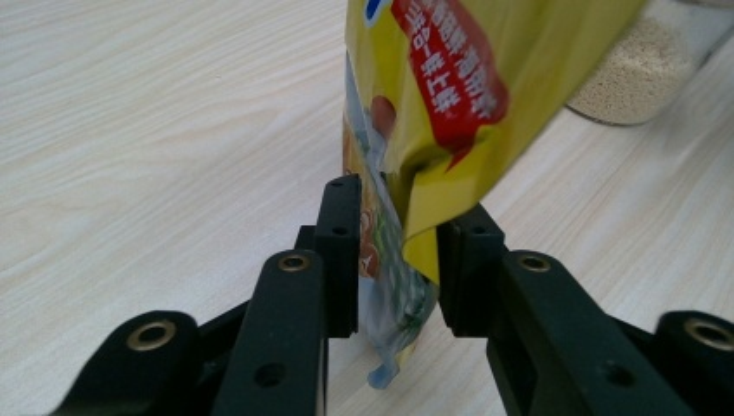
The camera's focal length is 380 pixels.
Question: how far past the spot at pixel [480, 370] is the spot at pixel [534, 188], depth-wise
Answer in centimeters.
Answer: 5.6 centimetres.

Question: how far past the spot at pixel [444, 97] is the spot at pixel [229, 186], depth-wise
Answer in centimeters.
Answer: 12.0 centimetres.

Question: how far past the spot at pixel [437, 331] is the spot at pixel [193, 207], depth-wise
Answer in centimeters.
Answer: 2.5 centimetres.

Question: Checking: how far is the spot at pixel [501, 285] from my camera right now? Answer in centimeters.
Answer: 7.7 centimetres.

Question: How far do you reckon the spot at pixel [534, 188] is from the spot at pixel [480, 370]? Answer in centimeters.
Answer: 10.3 centimetres.

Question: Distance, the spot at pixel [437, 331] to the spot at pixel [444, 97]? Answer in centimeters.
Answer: 11.3 centimetres.

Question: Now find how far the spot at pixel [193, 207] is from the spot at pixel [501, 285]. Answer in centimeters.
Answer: 15.1 centimetres.

